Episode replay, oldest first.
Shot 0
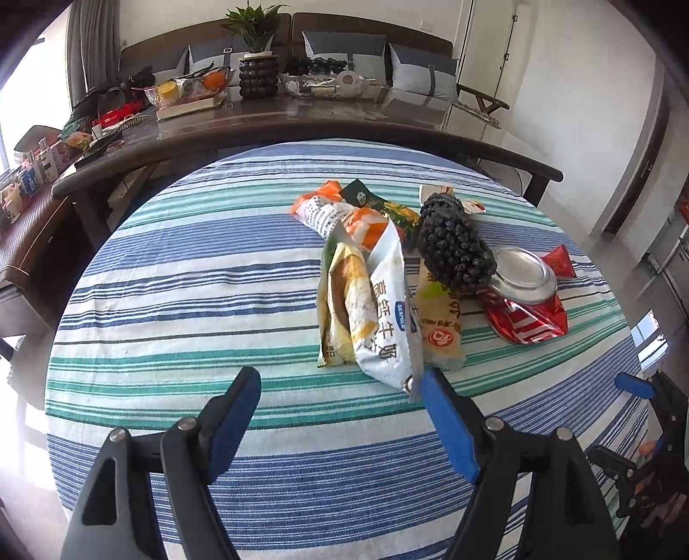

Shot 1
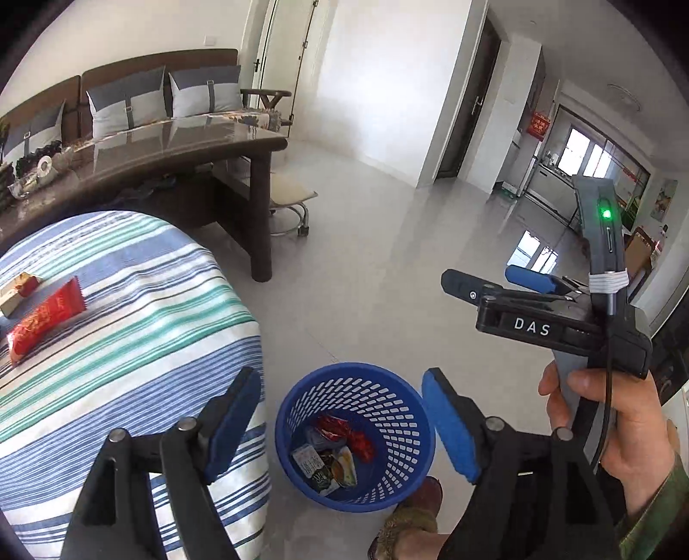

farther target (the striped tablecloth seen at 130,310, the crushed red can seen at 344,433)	the crushed red can
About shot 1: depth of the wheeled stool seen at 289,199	36.0 inches
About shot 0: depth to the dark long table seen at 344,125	14.8 inches
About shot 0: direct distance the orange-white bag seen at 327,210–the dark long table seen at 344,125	11.7 inches
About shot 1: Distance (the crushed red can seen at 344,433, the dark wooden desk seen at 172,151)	28.8 inches
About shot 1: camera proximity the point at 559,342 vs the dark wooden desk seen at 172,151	the point at 559,342
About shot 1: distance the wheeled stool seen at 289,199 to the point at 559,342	37.4 inches
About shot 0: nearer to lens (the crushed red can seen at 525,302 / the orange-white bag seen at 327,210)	the crushed red can
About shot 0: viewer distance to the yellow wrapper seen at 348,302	5.6 inches
